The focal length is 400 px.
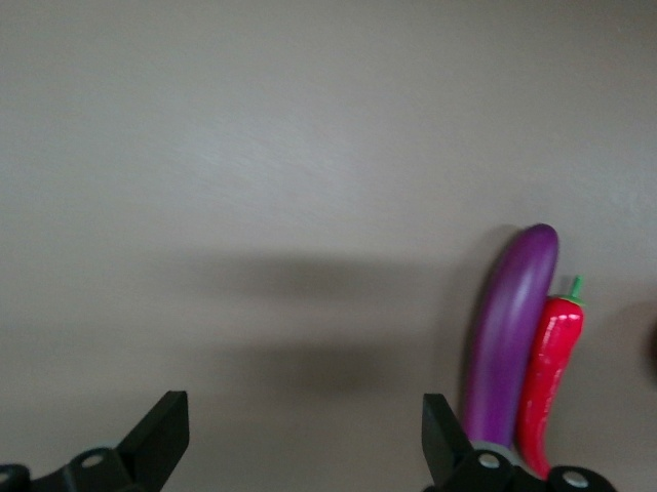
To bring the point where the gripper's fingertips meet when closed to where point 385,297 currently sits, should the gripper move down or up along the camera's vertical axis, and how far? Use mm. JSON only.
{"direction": "up", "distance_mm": 27}

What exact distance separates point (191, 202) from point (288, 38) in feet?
0.441

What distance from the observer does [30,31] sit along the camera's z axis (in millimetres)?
265

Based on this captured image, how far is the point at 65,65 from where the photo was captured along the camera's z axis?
10.54 inches

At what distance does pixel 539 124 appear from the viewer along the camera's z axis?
297mm

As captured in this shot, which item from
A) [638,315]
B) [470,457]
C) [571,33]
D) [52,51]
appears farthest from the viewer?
[638,315]

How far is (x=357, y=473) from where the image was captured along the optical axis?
31.1 cm

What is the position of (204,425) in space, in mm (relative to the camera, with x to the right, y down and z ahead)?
(-96, 132, 298)

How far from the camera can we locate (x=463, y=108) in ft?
0.955

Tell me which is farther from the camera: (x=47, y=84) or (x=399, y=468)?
(x=399, y=468)

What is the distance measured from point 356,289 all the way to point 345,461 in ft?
0.449

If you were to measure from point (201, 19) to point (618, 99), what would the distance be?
312 mm

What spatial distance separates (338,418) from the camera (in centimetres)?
30.6

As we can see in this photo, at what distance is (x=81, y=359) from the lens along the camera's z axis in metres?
0.286

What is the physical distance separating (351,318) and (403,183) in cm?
10.7

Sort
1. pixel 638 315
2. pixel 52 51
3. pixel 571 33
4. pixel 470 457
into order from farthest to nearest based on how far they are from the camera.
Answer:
pixel 638 315 → pixel 571 33 → pixel 52 51 → pixel 470 457

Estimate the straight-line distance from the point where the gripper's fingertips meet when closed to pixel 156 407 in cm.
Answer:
5.8

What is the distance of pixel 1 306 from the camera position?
0.915ft

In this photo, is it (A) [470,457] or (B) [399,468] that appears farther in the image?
(B) [399,468]

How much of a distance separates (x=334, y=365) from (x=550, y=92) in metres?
0.262

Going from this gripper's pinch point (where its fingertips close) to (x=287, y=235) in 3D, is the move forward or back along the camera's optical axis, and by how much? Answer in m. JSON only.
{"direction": "forward", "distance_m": 0.126}

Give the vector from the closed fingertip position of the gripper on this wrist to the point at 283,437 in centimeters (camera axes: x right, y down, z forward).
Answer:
(-2.6, 8.1, 13.9)

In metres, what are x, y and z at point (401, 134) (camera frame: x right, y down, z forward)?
(0.051, -0.084, 0.289)

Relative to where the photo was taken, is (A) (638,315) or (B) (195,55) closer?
(B) (195,55)

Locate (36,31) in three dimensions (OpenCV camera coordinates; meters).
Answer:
(-0.198, -0.147, 0.265)

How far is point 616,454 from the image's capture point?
1.077 ft

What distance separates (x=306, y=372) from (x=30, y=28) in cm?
30.4
